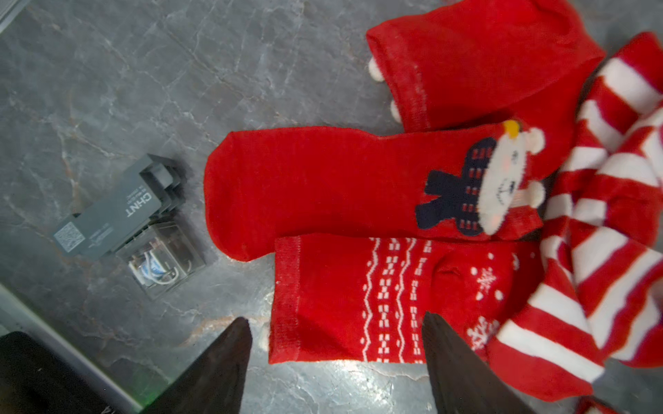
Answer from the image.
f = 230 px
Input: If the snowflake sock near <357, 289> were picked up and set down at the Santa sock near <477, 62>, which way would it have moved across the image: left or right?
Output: Right
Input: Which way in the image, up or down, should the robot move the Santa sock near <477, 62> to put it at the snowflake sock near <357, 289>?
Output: Down
